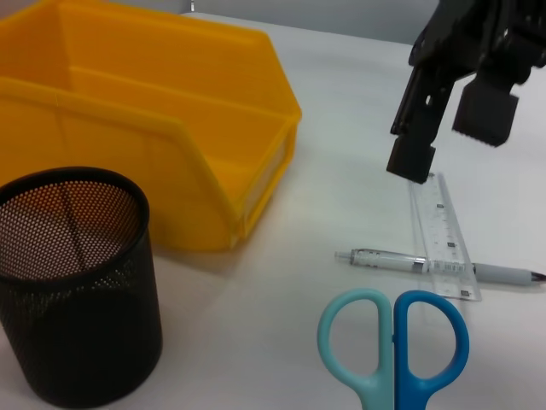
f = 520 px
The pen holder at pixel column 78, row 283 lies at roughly 22 centimetres from the camera.
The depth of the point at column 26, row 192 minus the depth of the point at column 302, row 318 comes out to -6 centimetres.
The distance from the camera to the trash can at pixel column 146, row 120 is 29 centimetres.
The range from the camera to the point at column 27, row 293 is 22 centimetres.
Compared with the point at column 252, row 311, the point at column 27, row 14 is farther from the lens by 6 centimetres.
